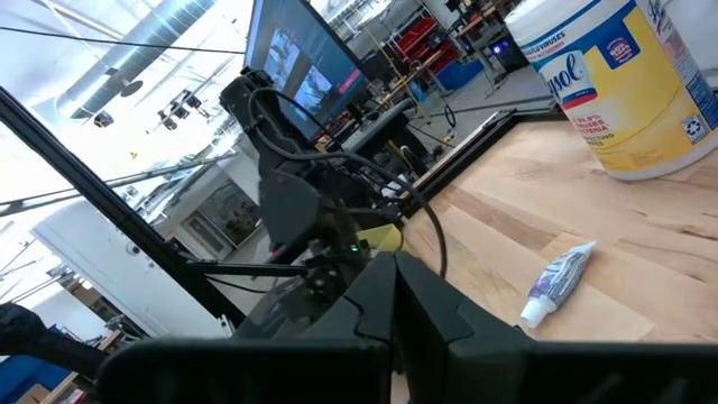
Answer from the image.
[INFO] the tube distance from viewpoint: 32cm.
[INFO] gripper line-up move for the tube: 16cm right, 12cm down.
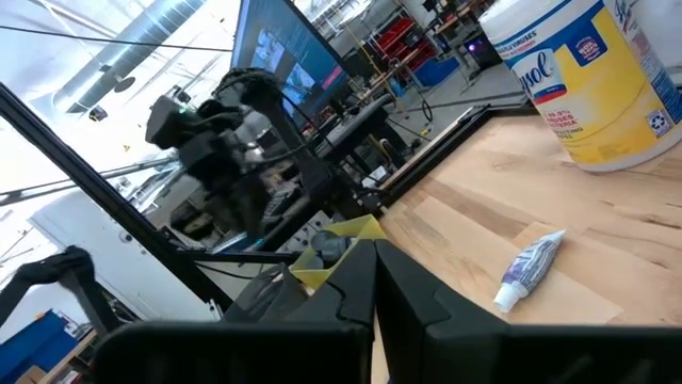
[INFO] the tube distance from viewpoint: 32cm.
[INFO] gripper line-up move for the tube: 16cm right, 12cm down.
